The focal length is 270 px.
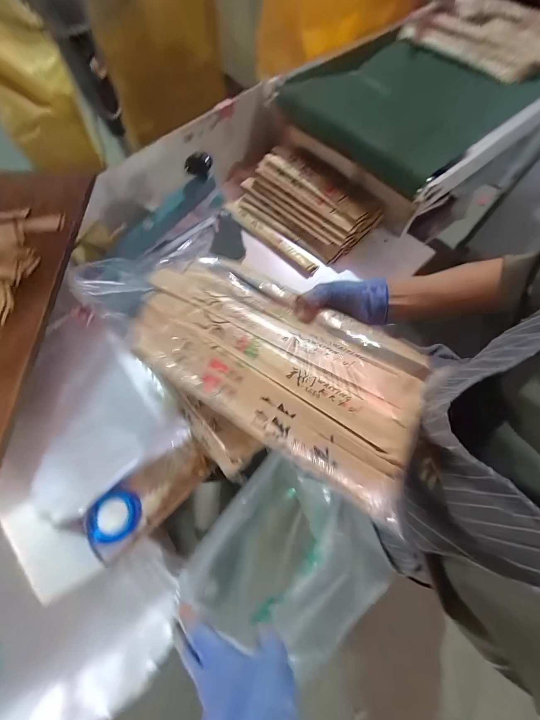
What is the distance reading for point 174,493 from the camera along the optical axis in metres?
0.432

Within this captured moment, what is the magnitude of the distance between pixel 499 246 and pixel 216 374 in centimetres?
123.4

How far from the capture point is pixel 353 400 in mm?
218

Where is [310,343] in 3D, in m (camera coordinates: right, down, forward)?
(0.036, -0.015, 0.245)

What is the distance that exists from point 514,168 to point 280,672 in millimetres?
1160

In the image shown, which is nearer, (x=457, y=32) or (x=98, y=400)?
(x=98, y=400)

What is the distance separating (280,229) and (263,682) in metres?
0.687

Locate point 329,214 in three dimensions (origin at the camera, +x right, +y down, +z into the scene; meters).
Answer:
(0.126, -0.306, 0.565)

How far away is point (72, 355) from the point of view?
453 mm

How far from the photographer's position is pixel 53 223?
436 millimetres

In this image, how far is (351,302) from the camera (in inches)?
12.38

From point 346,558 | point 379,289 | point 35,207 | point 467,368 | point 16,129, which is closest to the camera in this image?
point 467,368

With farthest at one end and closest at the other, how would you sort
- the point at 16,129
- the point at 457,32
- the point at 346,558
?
the point at 16,129 > the point at 457,32 > the point at 346,558

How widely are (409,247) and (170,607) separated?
85.3cm

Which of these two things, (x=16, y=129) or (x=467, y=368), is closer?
(x=467, y=368)

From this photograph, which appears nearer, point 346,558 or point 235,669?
point 235,669

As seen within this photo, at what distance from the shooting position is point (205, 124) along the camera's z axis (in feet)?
2.141

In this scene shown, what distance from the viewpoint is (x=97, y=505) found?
0.392 metres

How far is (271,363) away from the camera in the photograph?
23.5cm

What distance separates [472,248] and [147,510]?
4.197 ft

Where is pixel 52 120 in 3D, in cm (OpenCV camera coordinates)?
(-92.7, -102.2, 114.7)

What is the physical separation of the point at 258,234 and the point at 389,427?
0.533m

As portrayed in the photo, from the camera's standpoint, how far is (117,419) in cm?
42.9
